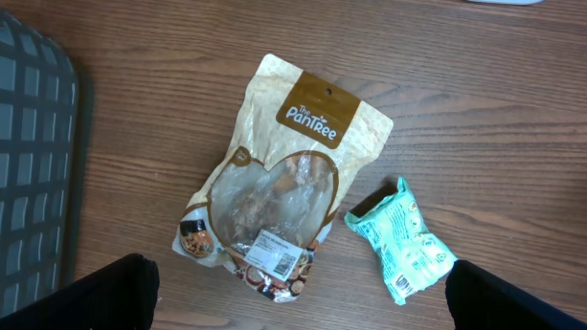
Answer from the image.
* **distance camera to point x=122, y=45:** 34.6 centimetres
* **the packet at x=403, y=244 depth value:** 30.8 centimetres
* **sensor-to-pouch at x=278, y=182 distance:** 31.4 centimetres
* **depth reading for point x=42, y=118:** 26.3 centimetres
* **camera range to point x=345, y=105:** 32.0 centimetres
